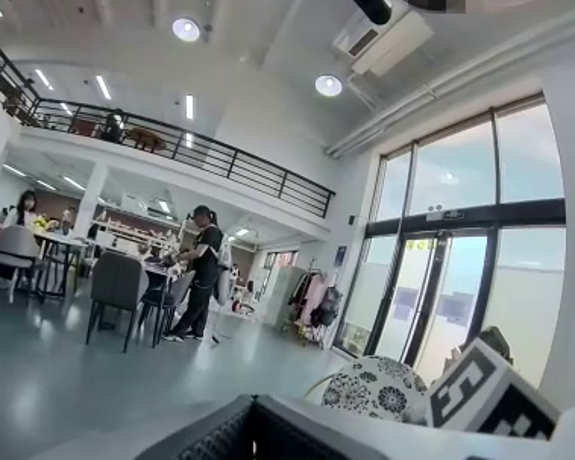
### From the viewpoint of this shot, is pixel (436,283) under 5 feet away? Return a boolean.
false

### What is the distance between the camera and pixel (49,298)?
5.7 feet from the camera.

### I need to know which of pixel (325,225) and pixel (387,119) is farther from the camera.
Pixel (325,225) lies farther out.

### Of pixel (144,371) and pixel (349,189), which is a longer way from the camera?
The farther one is pixel (349,189).

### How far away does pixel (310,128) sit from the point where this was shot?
The depth is 19.8 feet.

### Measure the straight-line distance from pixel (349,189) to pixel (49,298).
approx 19.4 feet

